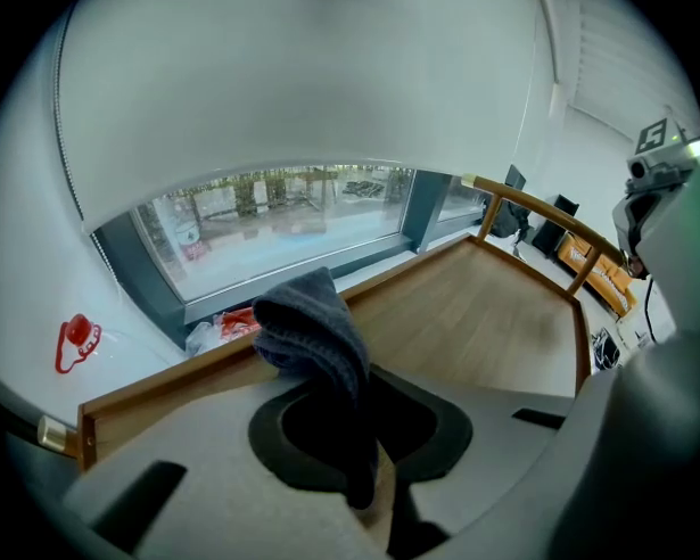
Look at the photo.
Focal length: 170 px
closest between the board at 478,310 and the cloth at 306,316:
the cloth
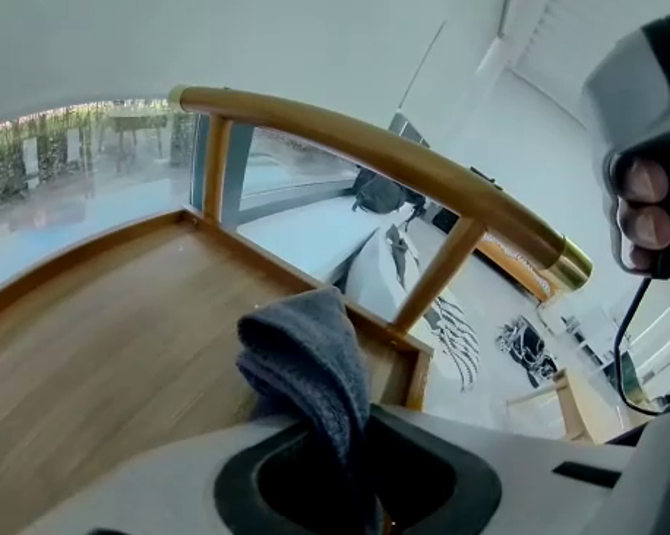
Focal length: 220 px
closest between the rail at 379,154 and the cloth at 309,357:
the cloth
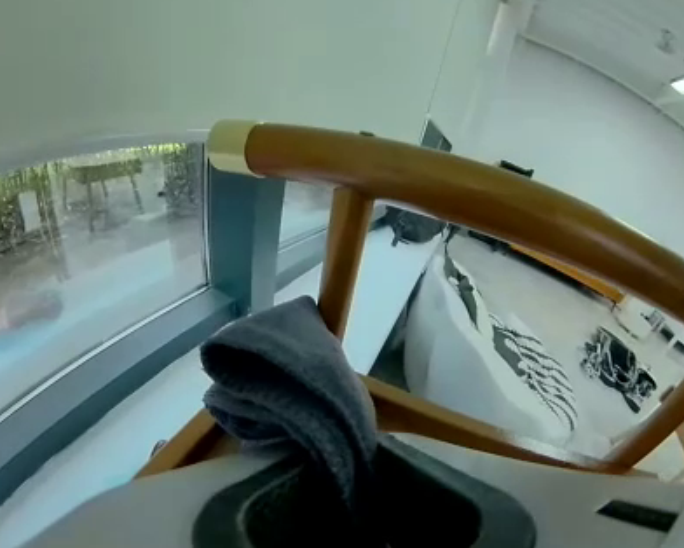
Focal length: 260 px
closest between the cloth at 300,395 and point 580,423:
the cloth at 300,395
